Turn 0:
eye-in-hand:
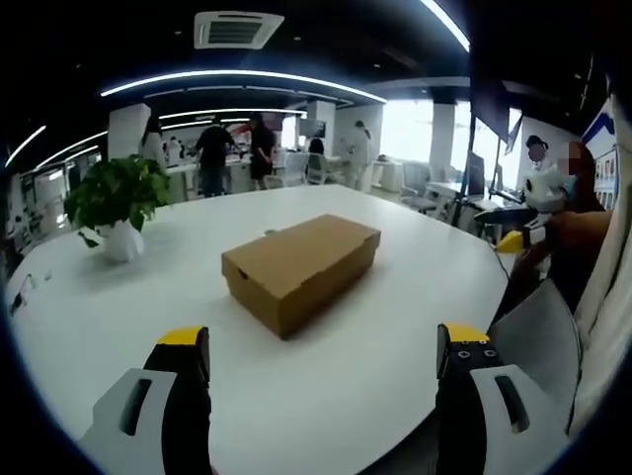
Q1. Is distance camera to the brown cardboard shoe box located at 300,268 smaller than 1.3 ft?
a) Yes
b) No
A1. a

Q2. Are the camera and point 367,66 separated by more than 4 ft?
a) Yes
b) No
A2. a

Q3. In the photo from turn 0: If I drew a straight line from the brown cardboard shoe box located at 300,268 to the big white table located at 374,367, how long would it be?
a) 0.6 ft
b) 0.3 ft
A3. a

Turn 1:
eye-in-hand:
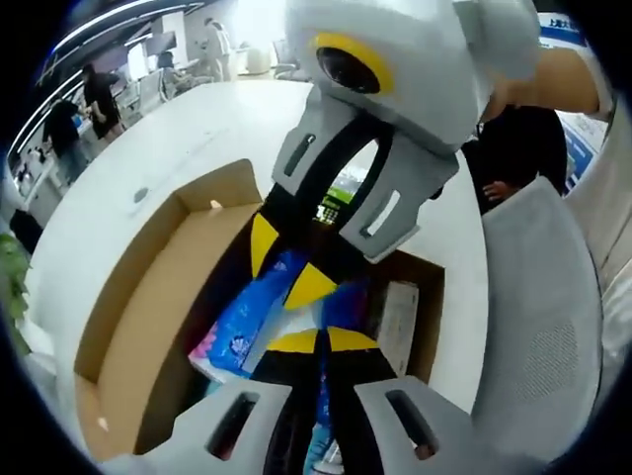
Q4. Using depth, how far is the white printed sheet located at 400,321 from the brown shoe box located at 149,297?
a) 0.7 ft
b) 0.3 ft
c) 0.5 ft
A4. a

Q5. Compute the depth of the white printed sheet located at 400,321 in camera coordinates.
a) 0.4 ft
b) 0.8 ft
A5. a

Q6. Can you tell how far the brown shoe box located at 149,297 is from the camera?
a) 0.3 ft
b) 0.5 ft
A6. b

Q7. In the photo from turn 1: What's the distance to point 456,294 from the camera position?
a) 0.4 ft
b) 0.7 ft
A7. b

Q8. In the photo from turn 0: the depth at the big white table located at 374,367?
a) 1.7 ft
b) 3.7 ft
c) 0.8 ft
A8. c

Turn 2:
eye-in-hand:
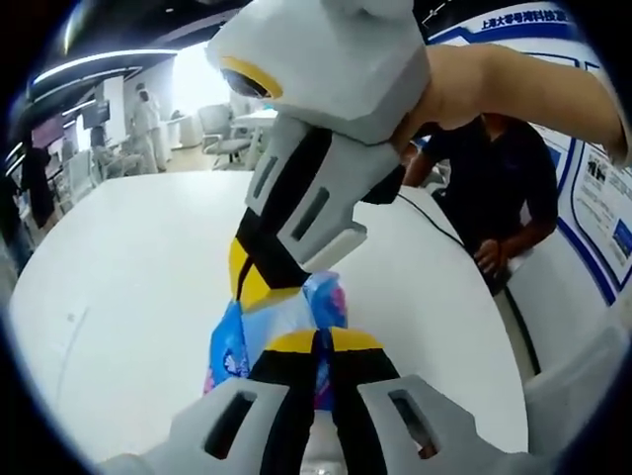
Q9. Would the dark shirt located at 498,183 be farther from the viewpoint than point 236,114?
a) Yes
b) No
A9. b

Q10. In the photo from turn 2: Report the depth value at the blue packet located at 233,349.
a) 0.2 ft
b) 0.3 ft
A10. b

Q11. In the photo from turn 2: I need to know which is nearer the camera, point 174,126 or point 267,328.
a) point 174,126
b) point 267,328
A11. b

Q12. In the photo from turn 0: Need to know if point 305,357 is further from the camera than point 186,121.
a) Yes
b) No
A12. b

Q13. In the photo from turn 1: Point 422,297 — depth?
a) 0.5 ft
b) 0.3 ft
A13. a

